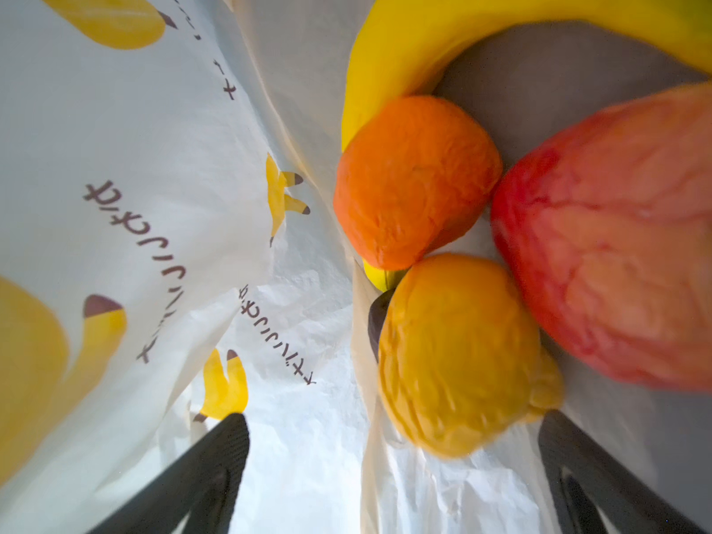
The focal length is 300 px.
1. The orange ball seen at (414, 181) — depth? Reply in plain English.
The photo places the orange ball seen at (414, 181) at a depth of 8.8 centimeters.
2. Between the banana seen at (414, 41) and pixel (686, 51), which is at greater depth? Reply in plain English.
Of the banana seen at (414, 41) and pixel (686, 51), the more distant from the viewpoint is the banana seen at (414, 41).
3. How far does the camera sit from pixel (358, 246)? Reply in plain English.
Pixel (358, 246) sits 10.0 centimeters from the camera.
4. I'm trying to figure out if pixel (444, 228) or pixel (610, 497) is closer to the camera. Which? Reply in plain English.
Of pixel (444, 228) and pixel (610, 497), the lower depth value goes to pixel (610, 497).
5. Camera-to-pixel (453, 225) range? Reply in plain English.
Pixel (453, 225) lies at roughly 9.3 centimeters from the camera.
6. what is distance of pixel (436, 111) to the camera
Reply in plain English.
As far as I can tell, pixel (436, 111) is 8.7 centimeters from the camera.
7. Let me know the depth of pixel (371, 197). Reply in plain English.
Looking through the camera, pixel (371, 197) is about 9.1 centimeters away.
